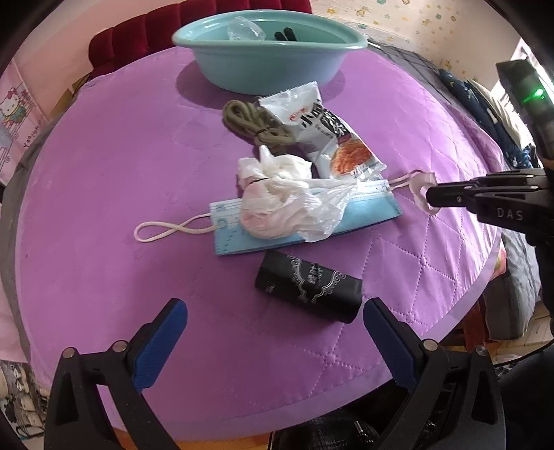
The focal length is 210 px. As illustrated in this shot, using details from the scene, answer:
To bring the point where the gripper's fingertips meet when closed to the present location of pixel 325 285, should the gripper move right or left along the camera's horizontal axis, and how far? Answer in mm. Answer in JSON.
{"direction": "right", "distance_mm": 36}

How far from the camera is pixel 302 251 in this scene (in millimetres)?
178

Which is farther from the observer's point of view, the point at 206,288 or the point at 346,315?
the point at 206,288

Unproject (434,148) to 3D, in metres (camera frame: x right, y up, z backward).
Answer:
(0.241, 0.139, -0.233)

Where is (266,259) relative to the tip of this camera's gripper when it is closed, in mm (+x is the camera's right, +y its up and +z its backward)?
(-5, 21, -19)

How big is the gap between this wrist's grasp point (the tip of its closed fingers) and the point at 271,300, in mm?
35

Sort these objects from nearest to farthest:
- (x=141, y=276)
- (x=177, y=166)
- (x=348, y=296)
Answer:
(x=348, y=296) < (x=141, y=276) < (x=177, y=166)

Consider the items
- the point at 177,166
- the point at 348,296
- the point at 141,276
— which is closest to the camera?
the point at 348,296

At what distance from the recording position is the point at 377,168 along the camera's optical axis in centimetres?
18.6

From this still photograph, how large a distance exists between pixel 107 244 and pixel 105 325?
0.261 feet

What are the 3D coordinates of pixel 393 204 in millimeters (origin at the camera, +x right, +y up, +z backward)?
(118, 36, -186)

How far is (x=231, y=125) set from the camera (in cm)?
20.6

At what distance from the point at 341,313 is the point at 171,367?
5.58 inches

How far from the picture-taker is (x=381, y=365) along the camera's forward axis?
0.15m

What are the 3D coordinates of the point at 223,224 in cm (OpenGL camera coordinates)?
(-4.3, 1.4, -17.8)

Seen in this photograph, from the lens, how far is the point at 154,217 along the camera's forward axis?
0.18 meters

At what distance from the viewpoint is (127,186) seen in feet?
0.62

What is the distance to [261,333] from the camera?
154 mm

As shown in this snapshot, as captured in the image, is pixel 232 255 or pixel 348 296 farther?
pixel 232 255

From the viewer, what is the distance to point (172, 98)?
240 millimetres

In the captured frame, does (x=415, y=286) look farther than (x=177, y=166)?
No

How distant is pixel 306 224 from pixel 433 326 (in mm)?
172

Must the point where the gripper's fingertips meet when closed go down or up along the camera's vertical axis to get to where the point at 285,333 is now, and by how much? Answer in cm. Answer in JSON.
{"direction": "down", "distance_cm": 3.7}

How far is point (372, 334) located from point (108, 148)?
13.48 inches

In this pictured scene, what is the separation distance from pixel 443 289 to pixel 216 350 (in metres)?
0.23

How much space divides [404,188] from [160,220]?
10.18 inches

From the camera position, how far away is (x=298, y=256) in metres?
0.18
